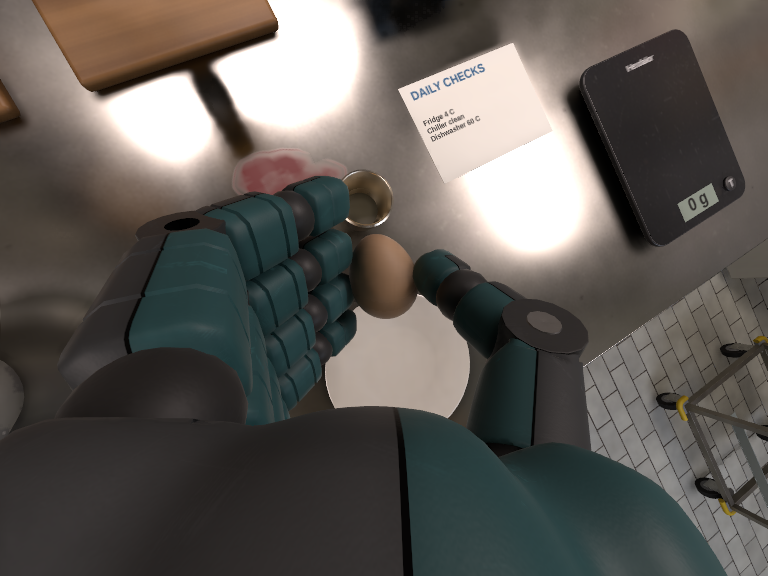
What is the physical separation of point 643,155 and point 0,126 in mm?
607

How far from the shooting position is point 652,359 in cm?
146.9

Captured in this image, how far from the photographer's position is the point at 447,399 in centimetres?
28.2

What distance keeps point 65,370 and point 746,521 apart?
112.27 inches

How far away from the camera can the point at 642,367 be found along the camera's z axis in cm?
145.6

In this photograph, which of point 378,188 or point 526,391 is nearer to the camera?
point 526,391

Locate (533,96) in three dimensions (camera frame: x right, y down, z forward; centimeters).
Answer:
(16.7, -21.4, 32.1)

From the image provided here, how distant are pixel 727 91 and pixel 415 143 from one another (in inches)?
17.45

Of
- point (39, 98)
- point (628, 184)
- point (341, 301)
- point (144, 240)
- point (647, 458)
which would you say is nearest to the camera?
point (144, 240)

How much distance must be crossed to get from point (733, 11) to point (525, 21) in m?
0.322

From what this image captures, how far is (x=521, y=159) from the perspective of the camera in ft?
1.041

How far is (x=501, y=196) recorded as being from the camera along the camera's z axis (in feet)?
1.023

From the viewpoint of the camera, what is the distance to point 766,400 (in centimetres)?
162.1

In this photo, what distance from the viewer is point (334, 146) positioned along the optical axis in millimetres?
278

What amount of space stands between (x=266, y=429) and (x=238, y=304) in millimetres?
42

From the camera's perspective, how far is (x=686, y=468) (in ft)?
4.929

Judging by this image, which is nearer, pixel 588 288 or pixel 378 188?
pixel 378 188

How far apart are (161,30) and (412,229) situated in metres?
0.270

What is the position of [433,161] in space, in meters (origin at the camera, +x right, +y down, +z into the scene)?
(0.051, -0.131, 0.297)

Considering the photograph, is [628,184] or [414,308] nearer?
[414,308]

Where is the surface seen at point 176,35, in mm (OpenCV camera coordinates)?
(-174, -212, 241)

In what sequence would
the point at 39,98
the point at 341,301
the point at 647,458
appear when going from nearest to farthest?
1. the point at 341,301
2. the point at 39,98
3. the point at 647,458

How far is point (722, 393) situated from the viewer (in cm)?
155.8
